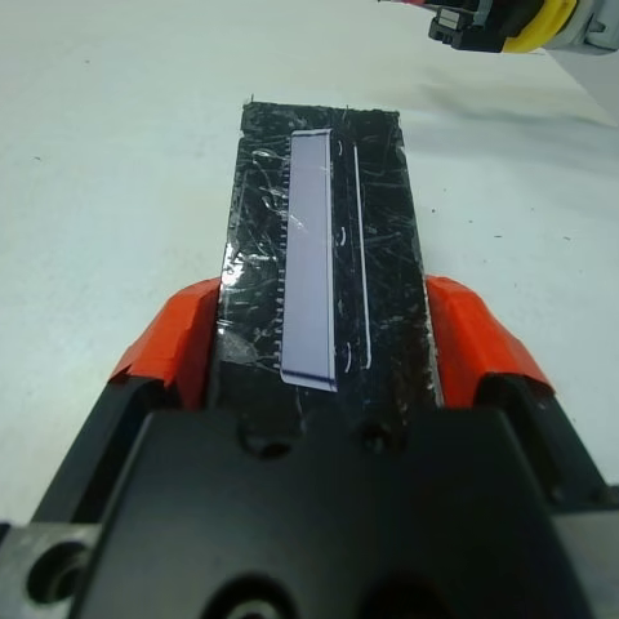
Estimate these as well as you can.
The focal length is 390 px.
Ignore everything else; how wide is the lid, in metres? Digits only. 0.059
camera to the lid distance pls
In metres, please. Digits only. 0.118
